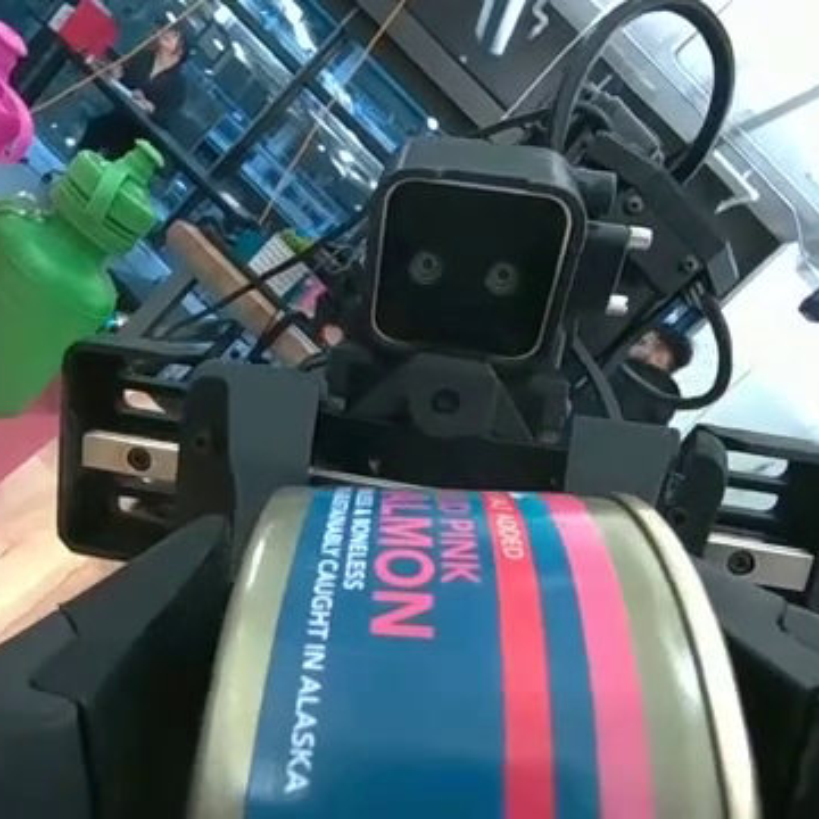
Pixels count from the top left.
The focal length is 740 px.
**Question:** Find: distance between gripper tips and the can at [476, 667].
A) 2 inches
B) 1 inch
**Answer:** A)

